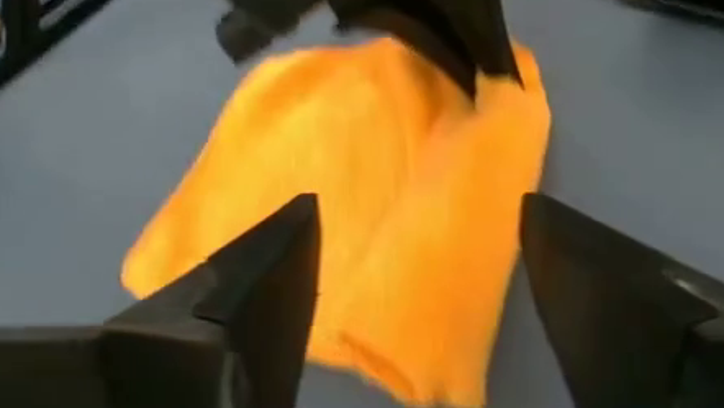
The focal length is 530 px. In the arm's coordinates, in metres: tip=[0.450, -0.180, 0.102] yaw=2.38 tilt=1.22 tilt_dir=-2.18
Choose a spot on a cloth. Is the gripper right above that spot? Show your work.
Cloth: at (312, 104)
Spot straight below the gripper: (515, 389)
Offset right in the picture ≈ -0.063 m
Offset up in the picture ≈ 0.127 m
Picture right, in the arm's axes = (cos(yaw), sin(yaw)) = (cos(2.38), sin(2.38)) = (-0.724, 0.690)
Picture up, in the arm's axes = (-sin(yaw), cos(yaw)) = (-0.690, -0.724)
Move = offset right × picture right + offset up × picture up = -0.063 × (-0.724, 0.690) + 0.127 × (-0.690, -0.724) = (-0.042, -0.135) m
Target = tip + move = (0.450, -0.180) + (-0.042, -0.135) = (0.408, -0.315) m
Distance to move = √((-0.042)² + (-0.135)²) = 0.141 m
Lined up (within 0.02 m)? 0.141 ≥ 0.02, so no
